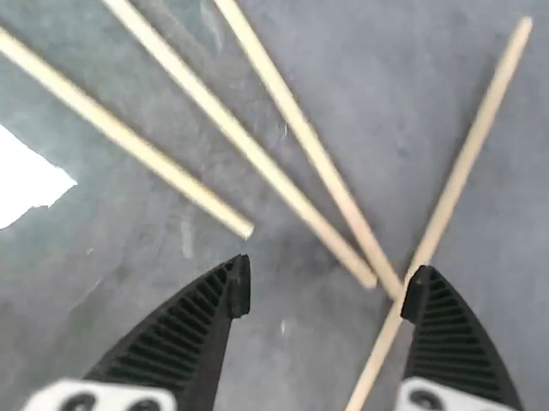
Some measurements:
Input: In this picture, how far from the camera is the point at (x=323, y=241)? Report lengths in mm.
Output: 154mm.
Input: How far into the scene is the point at (x=233, y=208), counting from the camera? Report lengths in mm.
Output: 148mm.
Input: Give me the range from the camera to the point at (x=306, y=111). Report lengths in mm.
Output: 146mm.
Input: Give an estimate of the distance between the point at (x=306, y=111) and the point at (x=233, y=208). Report lengths in mm.
Output: 46mm.
